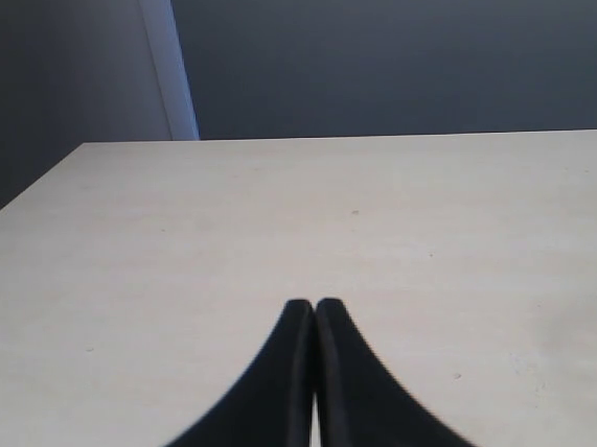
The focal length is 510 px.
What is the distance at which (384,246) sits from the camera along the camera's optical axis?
473mm

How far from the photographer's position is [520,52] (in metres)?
0.783

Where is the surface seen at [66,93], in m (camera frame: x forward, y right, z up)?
(0.920, -0.412, 0.232)

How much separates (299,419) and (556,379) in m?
0.316

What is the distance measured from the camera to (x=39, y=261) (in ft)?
1.646

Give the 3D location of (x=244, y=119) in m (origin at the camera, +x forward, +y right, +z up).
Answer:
(0.912, -0.097, 0.186)

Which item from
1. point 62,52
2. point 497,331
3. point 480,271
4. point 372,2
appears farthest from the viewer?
point 62,52

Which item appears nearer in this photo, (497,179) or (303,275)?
(303,275)

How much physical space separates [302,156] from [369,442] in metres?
0.604

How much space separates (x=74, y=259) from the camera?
1.640 feet

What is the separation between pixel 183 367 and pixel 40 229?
0.281m

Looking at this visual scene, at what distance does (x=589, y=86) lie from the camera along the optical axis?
2.609 feet

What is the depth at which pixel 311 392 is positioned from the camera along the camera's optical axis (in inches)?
3.76

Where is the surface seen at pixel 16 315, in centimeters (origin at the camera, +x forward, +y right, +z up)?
(43.7, -23.2, -7.6)

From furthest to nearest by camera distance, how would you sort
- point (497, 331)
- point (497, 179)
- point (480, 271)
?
point (497, 179)
point (480, 271)
point (497, 331)

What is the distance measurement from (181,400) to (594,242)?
36.6cm

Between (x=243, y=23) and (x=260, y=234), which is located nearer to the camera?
(x=260, y=234)

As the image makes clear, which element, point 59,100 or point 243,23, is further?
point 59,100

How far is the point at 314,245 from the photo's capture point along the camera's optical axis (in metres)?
0.484

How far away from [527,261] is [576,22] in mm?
502

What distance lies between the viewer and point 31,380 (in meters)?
0.374

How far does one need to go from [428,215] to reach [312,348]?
17.14 inches

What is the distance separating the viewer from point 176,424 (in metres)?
0.332
